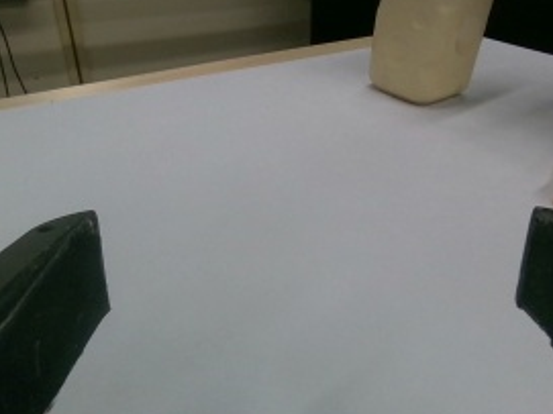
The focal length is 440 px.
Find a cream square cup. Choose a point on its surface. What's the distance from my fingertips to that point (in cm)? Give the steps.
Where the fingertips would meet: at (305, 227), depth ≈ 11.4 cm
Cream square cup: at (433, 9), depth ≈ 37.1 cm
Ahead = object depth − fingertip depth = 37.1 − 11.4 = 25.7 cm
Right of the fingertips ≈ 13.0 cm
Down from the fingertips ≈ -16.7 cm
Distance = √(ahead² + right² + down²) = √(25.7² + 13.0² + (-16.7)²) = 33.3 cm
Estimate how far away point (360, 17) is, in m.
1.257
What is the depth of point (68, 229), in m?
0.081
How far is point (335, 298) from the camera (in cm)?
21.4
